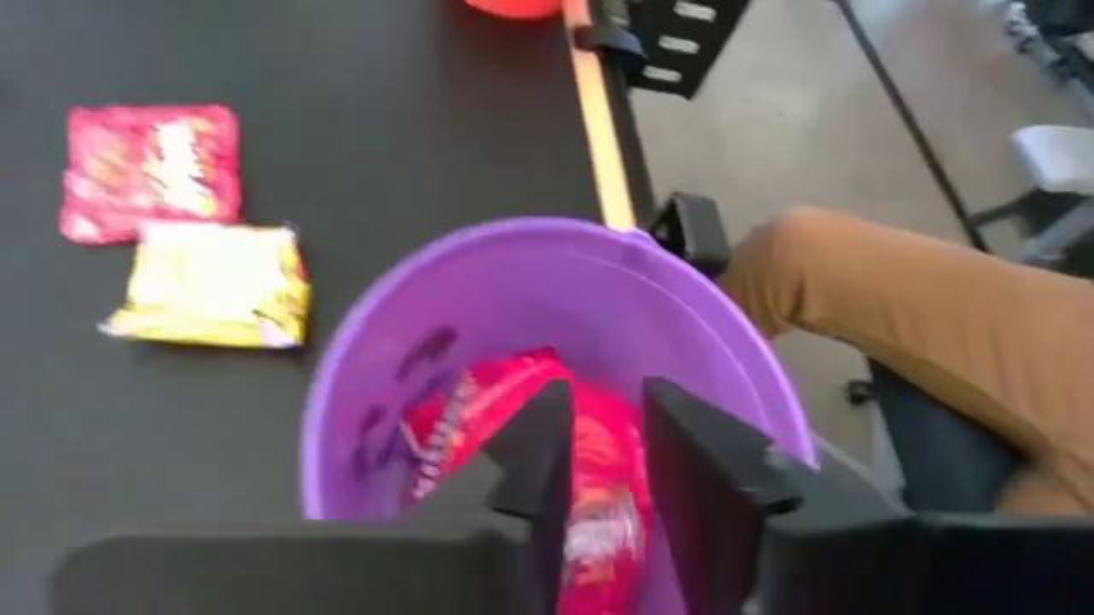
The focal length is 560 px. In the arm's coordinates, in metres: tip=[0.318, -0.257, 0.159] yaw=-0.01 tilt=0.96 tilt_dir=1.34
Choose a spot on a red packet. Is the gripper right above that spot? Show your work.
Red packet: at (154, 154)
Spot straight below the gripper: (468, 550)
Offset right in the picture ≈ -0.182 m
Offset up in the picture ≈ 0.181 m
Picture right, in the arm's axes = (cos(yaw), sin(yaw)) = (cos(-0.01), sin(-0.01)) = (1.000, -0.010)
Picture up, in the arm's axes = (-sin(yaw), cos(yaw)) = (0.010, 1.000)
Move = offset right × picture right + offset up × picture up = -0.182 × (1.000, -0.010) + 0.181 × (0.010, 1.000) = (-0.180, 0.183) m
Goal = tip + move = (0.318, -0.257) + (-0.180, 0.183) = (0.138, -0.074) m
Distance to move = √((-0.180)² + 0.183²) = 0.257 m
Lined up (within 0.02 m)? 0.257 ≥ 0.02, so no
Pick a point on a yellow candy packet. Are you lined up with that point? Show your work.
Yellow candy packet: at (217, 292)
Spot straight below the gripper: (468, 550)
Offset right in the picture ≈ -0.125 m
Offset up in the picture ≈ 0.100 m
Picture right, in the arm's axes = (cos(yaw), sin(yaw)) = (cos(-0.01), sin(-0.01)) = (1.000, -0.010)
Picture up, in the arm's axes = (-sin(yaw), cos(yaw)) = (0.010, 1.000)
Move = offset right × picture right + offset up × picture up = -0.125 × (1.000, -0.010) + 0.100 × (0.010, 1.000) = (-0.124, 0.101) m
Goal = tip + move = (0.318, -0.257) + (-0.124, 0.101) = (0.194, -0.156) m
Distance to move = √((-0.124)² + 0.101²) = 0.160 m
Lined up (within 0.02 m)? 0.160 ≥ 0.02, so no
